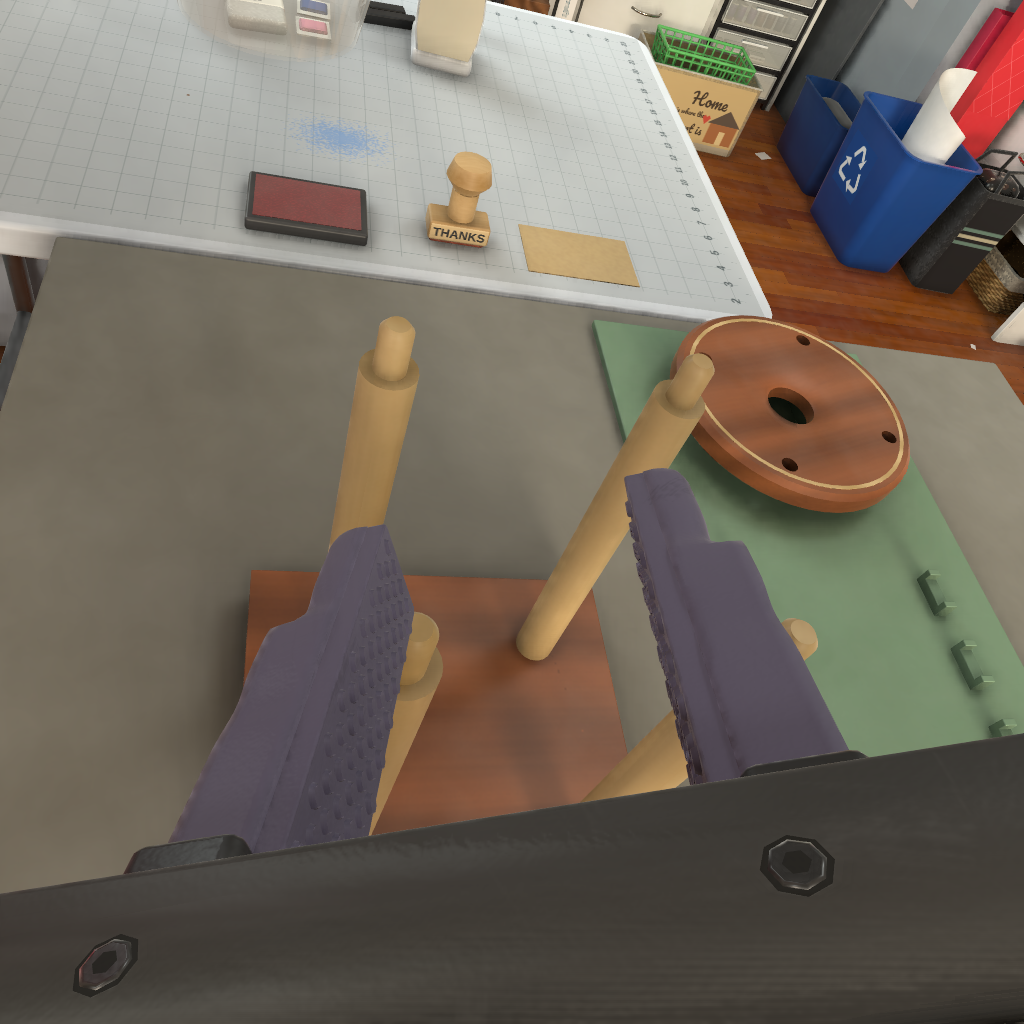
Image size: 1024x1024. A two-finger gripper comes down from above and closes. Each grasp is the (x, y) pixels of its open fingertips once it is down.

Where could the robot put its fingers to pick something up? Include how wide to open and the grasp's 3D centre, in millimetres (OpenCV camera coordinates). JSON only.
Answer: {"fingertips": [[425, 189], [504, 198]], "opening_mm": 71, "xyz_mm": [-40, -273, 706]}

